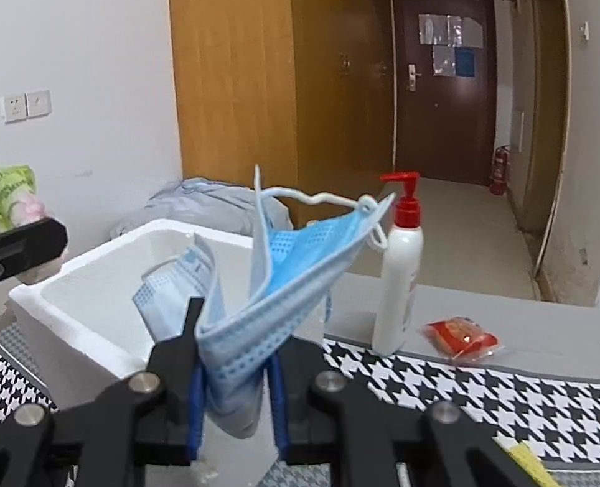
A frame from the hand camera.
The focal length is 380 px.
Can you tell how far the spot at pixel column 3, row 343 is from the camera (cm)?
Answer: Close to 37.4 cm.
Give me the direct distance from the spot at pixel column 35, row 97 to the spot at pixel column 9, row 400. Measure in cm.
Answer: About 104.0 cm apart.
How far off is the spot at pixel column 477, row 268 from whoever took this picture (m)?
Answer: I'd estimate 2.075 m.
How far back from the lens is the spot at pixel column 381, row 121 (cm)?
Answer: It's 300.1 cm away.
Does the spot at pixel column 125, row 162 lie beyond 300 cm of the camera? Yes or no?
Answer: No
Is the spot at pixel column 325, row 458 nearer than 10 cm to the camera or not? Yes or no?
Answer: Yes
